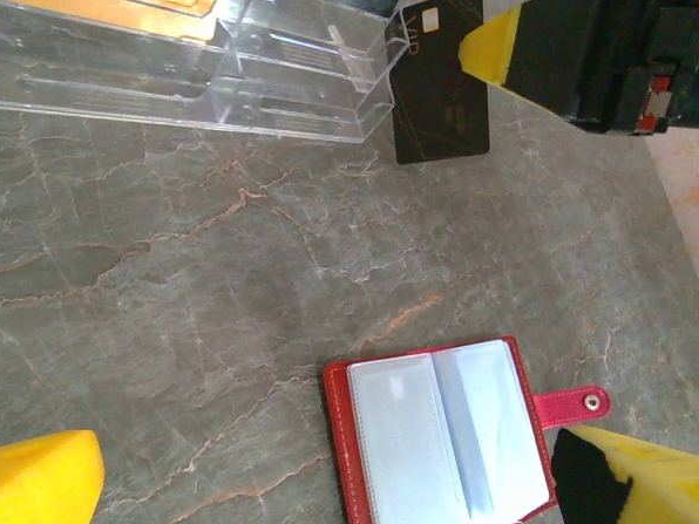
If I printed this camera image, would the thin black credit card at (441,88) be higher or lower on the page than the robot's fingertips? Higher.
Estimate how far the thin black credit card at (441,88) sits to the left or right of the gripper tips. 6.4 cm right.
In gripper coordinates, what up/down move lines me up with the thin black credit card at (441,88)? 5.8 cm up.
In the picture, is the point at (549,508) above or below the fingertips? Below.
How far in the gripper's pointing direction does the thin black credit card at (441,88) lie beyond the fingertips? Around 20.5 cm.
